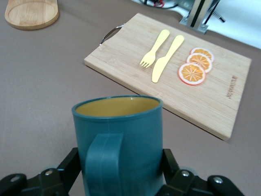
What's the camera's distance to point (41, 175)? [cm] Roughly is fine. Approximately 11 centimetres.
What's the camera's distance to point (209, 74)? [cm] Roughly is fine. Approximately 35 centimetres.
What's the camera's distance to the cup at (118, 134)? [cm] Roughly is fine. Approximately 11 centimetres.
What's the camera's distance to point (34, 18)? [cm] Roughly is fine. Approximately 43 centimetres.
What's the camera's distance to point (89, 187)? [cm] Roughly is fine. Approximately 10 centimetres.
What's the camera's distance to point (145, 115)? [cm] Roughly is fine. Approximately 12 centimetres.
